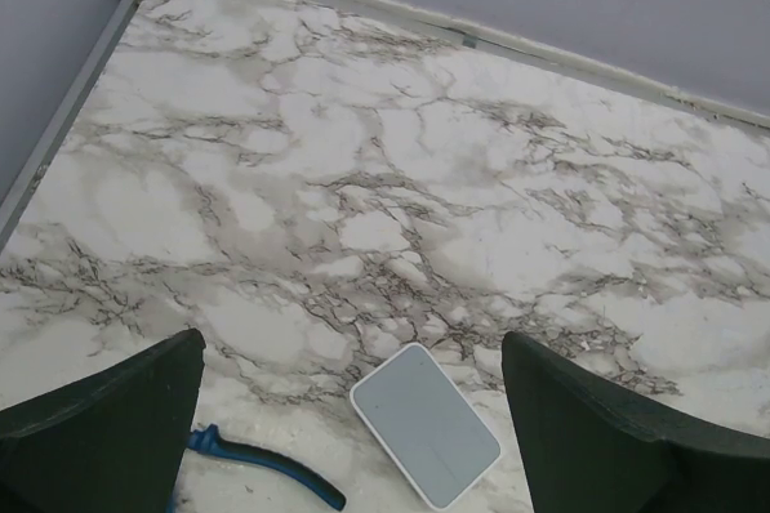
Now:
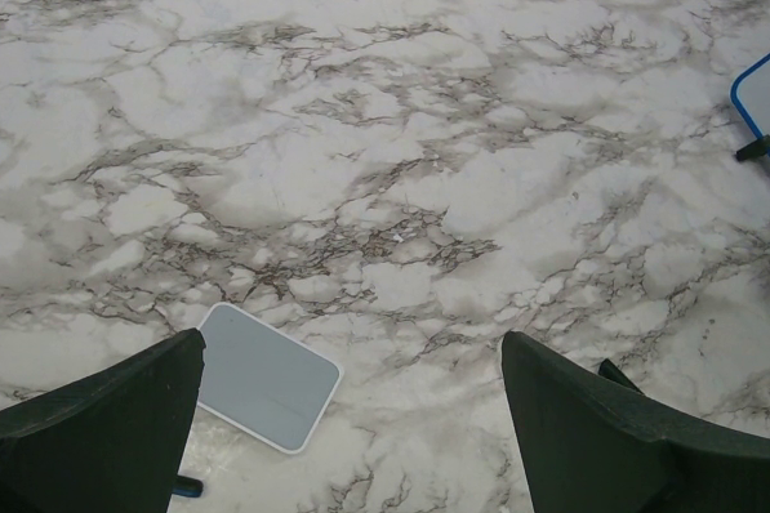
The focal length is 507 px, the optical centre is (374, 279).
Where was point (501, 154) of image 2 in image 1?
[708, 302]
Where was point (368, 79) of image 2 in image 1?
[600, 186]
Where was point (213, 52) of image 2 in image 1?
[472, 116]
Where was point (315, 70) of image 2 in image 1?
[555, 162]
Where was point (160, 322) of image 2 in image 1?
[355, 338]
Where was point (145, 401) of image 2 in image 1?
on the gripper
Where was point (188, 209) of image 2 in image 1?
[409, 247]
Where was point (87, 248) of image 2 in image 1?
[317, 248]
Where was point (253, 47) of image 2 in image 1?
[507, 123]
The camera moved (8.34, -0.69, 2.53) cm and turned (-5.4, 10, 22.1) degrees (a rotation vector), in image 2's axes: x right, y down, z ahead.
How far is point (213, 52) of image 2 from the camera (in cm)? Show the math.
Same point in image 1: (472, 116)
Lens distortion: small
Corrected for the turn = (472, 116) rotated by (5.4, -10, -22.1) degrees = (307, 55)
Shift in x = 307 - 213 = 94 px
Pixels from centre = 307 - 374 = -67 px
Depth = (focal length · move right - pixels from centre · move ahead) / shift = (507 · 8.34 - (-67) · 2.53) / 94 = (4228.38 - (-169.51)) / 94 = 4397.89 / 94 = 46.8 cm
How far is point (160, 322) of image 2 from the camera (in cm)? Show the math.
Same point in image 1: (355, 338)
Lens distortion: small
Corrected for the turn = (355, 338) rotated by (5.4, -10, -22.1) degrees = (282, 312)
Shift in x = 282 - 160 = 122 px
Pixels from centre = 282 - 374 = -92 px
Depth = (focal length · move right - pixels from centre · move ahead) / shift = (507 · 8.34 - (-92) · 2.53) / 122 = (4228.38 - (-232.76)) / 122 = 4461.14 / 122 = 36.6 cm
